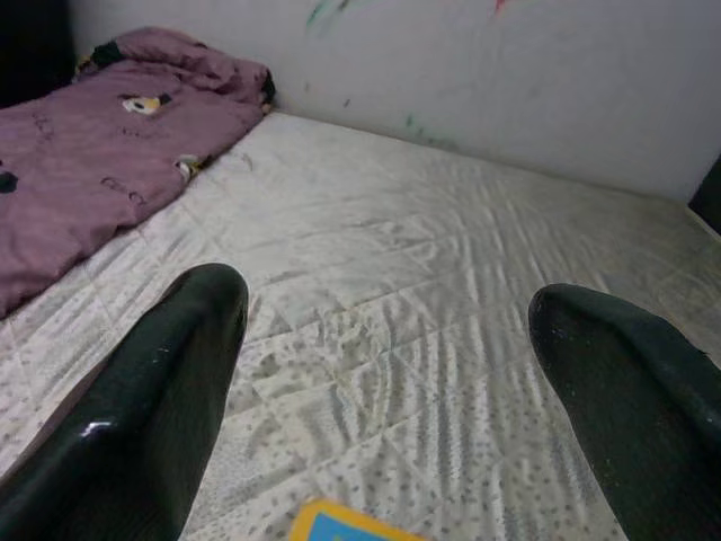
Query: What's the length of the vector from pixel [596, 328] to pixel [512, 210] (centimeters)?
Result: Roughly 102.8 cm.
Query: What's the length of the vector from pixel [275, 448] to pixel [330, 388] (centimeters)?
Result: Roughly 10.1 cm.
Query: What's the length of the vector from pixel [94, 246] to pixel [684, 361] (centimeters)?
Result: Roughly 73.5 cm.
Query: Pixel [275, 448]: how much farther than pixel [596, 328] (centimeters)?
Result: Roughly 39.2 cm.
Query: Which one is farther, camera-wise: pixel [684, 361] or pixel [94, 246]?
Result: Pixel [94, 246].
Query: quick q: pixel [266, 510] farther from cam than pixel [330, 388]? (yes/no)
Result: No.
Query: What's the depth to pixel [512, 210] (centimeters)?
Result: Roughly 105.2 cm.
